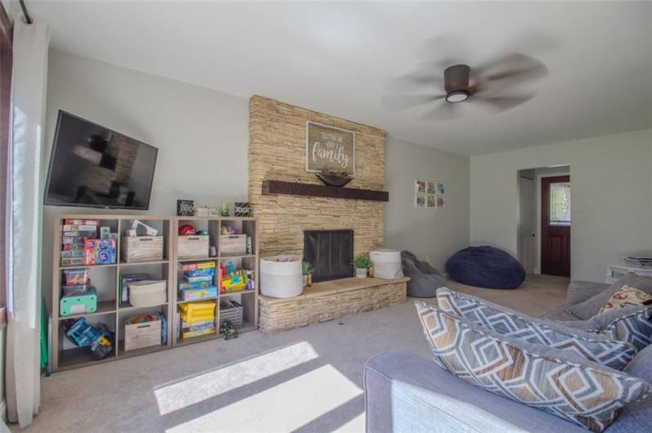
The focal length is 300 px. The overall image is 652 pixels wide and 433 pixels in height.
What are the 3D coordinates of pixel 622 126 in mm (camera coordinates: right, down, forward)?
(4214, -1286, 4277)

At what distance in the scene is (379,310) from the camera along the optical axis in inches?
147

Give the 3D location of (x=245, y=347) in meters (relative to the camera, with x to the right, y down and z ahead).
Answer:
(-0.71, 1.15, 2.63)

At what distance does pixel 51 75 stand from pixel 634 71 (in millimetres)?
4998

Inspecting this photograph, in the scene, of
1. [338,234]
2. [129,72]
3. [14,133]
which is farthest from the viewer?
[338,234]

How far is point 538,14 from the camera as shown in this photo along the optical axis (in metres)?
1.94

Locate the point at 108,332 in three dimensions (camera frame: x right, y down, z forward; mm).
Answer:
(-1808, 969, 2498)

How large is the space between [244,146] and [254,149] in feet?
0.43

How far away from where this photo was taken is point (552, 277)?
19.5 feet

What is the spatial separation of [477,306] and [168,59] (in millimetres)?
2955

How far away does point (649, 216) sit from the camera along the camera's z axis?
439cm

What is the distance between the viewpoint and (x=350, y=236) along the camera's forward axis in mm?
4195

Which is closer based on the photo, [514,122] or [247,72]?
[247,72]

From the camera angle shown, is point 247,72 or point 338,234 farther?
point 338,234

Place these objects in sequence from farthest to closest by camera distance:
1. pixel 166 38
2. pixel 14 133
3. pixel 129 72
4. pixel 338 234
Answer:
1. pixel 338 234
2. pixel 129 72
3. pixel 166 38
4. pixel 14 133

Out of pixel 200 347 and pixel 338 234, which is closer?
pixel 200 347

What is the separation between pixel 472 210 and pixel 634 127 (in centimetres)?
272

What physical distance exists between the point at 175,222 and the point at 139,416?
4.73ft

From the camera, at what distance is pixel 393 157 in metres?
5.00

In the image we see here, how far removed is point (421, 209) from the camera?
5441mm

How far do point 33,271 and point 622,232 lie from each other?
6869mm

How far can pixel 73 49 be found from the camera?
2.45 m

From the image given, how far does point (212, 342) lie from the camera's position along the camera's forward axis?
2727 millimetres
